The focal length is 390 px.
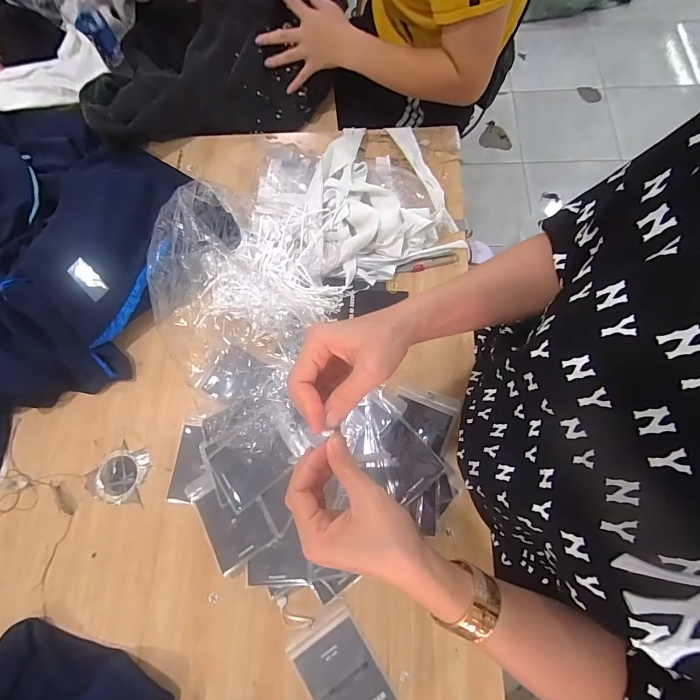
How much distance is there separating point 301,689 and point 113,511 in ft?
1.059

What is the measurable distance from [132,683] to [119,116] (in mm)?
782

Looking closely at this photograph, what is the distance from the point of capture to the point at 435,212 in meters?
0.586

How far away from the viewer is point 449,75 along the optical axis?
24.60 inches

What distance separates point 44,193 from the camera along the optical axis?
23.88 inches

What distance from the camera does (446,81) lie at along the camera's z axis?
2.081 ft

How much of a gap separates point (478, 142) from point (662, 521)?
1.690m

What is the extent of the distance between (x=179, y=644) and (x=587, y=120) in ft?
6.721

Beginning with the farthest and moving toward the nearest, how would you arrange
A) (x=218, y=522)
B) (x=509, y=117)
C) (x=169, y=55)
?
(x=509, y=117) > (x=169, y=55) > (x=218, y=522)

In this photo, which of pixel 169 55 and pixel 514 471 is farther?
pixel 169 55

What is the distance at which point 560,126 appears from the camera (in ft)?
5.155

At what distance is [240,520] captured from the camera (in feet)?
1.605

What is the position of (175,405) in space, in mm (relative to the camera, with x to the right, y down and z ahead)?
(-254, 81, 564)

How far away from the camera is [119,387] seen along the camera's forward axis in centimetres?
57.5

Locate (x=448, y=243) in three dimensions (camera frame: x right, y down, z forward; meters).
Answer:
(0.154, -0.166, 0.605)

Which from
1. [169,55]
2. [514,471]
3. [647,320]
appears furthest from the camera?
[169,55]

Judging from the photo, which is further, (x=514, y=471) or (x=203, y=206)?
(x=203, y=206)

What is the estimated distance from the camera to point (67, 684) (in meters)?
0.442

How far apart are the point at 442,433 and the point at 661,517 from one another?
312mm

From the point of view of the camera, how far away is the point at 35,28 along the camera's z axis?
68.9cm

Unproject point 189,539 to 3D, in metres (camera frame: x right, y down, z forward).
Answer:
(-0.210, 0.248, 0.506)

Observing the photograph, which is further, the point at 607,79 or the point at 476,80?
the point at 607,79

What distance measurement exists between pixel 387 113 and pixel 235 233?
429mm
